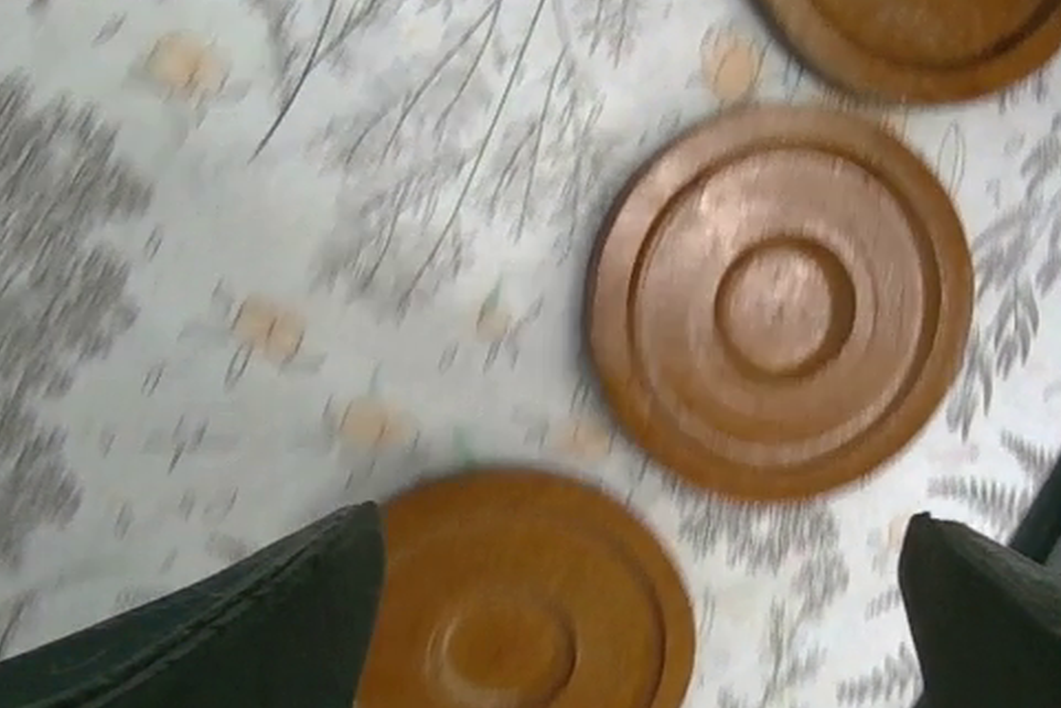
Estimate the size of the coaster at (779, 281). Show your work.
Real span ≈ 10.6 cm
Opposite edges: (779, 106), (779, 499)
Span in the image = 499 − 106 = 393 px
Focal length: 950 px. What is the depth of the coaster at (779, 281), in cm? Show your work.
Distance from the camera = focal length × real span / span in the image = 950 × 10.6 / 393 = 25.6 cm
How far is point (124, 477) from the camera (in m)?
0.234
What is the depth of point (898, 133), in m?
0.261
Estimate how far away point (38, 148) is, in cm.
21.2
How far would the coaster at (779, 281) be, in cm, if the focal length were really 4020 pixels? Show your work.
Distance from the camera = focal length × real span / span in the image = 4020 × 10.6 / 393 = 108.4 cm
